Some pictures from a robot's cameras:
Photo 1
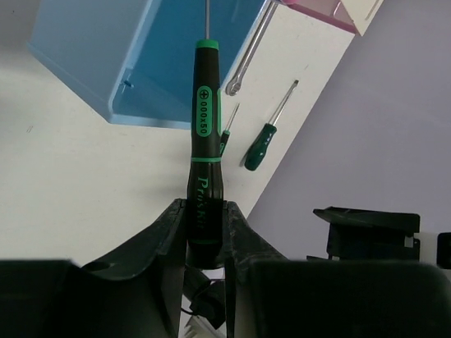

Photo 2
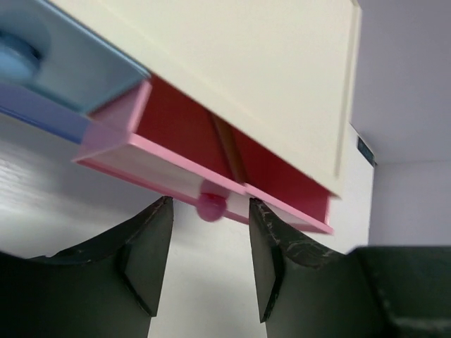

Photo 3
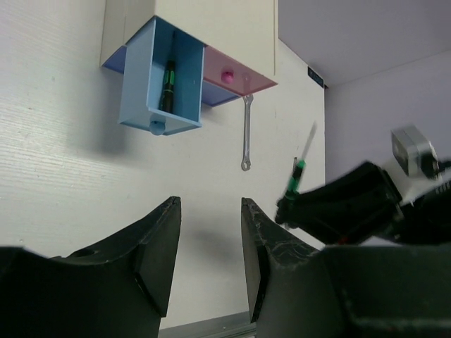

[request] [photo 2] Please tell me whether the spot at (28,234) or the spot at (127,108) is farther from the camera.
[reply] the spot at (28,234)
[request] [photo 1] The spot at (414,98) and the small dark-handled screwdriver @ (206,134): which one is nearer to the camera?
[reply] the small dark-handled screwdriver @ (206,134)
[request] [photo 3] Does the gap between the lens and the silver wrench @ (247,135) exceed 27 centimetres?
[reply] yes
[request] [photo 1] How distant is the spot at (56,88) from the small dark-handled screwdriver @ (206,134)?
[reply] 19.6 centimetres
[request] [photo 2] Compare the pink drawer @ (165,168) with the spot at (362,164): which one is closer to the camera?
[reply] the pink drawer @ (165,168)
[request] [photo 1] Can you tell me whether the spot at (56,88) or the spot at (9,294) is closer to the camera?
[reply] the spot at (9,294)
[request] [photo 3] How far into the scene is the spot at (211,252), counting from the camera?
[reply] 52.7 centimetres
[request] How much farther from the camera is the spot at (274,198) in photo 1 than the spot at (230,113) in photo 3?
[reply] 30.2 centimetres
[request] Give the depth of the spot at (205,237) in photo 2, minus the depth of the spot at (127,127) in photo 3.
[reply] -12.2 centimetres
